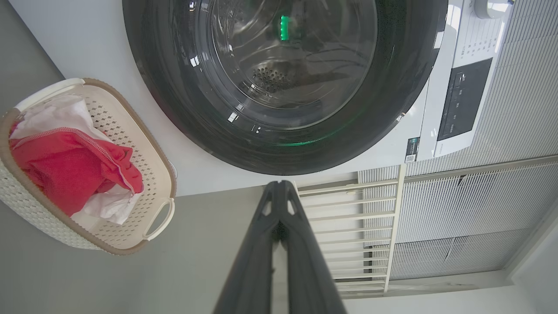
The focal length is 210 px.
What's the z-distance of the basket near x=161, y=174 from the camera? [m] approx. 0.493 m
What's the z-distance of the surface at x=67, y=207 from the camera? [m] approx. 0.337 m
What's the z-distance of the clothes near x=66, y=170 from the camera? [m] approx. 0.322 m
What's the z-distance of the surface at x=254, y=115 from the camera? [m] approx. 0.441 m
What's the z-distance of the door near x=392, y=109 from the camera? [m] approx. 0.364 m
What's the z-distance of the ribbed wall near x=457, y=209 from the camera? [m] approx. 1.810 m
